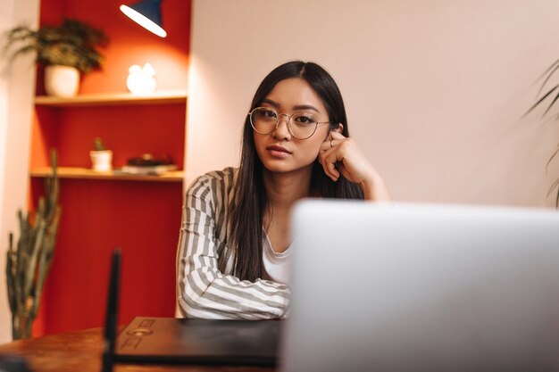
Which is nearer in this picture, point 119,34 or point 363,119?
point 363,119

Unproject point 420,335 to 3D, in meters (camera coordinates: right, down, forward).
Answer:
(0.17, 0.18, 0.58)

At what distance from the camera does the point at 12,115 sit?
122 inches

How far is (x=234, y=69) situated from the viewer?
2.69 metres

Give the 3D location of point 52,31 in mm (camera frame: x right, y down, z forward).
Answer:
(-1411, -959, 2986)

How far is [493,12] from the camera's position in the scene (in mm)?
2244

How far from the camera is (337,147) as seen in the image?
1.64 m

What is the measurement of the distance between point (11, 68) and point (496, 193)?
2959mm

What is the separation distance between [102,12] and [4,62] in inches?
26.9

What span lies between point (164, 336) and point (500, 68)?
6.61 feet

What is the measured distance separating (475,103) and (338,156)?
1.01m

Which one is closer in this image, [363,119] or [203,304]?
[203,304]

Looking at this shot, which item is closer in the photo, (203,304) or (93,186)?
(203,304)

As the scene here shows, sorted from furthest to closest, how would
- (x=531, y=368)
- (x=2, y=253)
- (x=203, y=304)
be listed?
(x=2, y=253), (x=203, y=304), (x=531, y=368)

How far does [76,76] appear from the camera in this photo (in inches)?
122

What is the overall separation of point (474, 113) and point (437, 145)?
0.22 meters

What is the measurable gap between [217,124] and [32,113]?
4.43 ft

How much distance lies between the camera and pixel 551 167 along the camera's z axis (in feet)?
7.11

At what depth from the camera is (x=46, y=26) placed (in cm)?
304

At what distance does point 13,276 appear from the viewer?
8.92ft

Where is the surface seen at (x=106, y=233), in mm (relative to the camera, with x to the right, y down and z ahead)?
(-1143, 313, 3182)

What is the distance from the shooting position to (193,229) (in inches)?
60.1

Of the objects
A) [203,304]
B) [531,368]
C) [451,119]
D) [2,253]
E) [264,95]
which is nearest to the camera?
[531,368]
